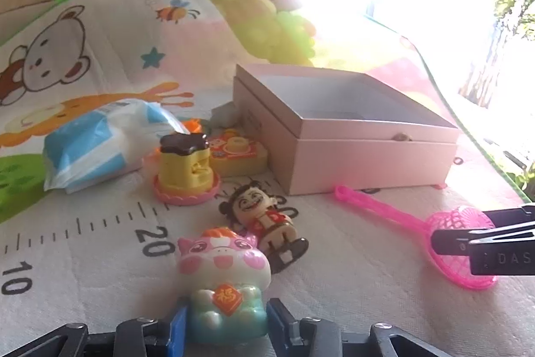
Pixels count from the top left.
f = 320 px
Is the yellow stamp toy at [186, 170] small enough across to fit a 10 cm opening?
Yes.

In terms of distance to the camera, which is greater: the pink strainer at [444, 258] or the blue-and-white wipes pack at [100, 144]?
blue-and-white wipes pack

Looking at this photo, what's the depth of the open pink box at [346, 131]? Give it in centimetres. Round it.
24

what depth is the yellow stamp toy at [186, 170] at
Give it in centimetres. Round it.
24

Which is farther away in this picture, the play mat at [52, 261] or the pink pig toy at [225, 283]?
play mat

